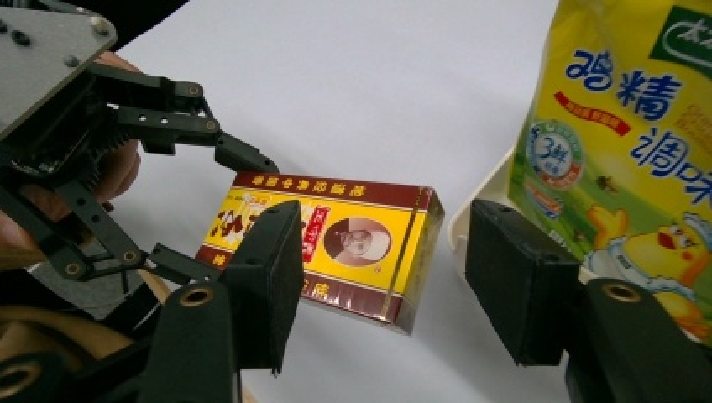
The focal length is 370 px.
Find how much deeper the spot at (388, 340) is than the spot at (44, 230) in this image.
10.2 cm

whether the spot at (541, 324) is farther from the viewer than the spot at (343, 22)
no

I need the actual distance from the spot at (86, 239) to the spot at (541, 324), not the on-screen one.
19.8 cm

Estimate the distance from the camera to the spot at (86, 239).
17.6 cm

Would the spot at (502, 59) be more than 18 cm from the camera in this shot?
yes

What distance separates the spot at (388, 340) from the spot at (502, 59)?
29.9 cm

